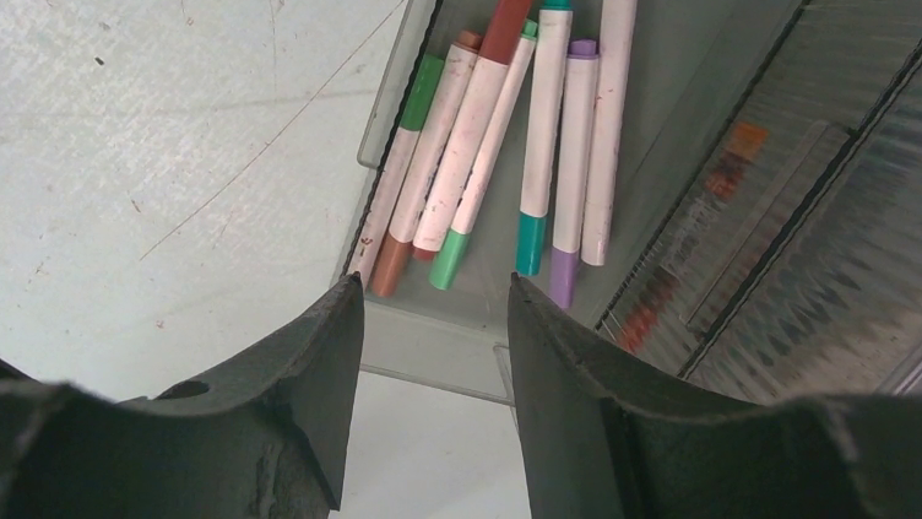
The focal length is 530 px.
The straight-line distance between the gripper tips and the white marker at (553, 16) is twelve centimetres.
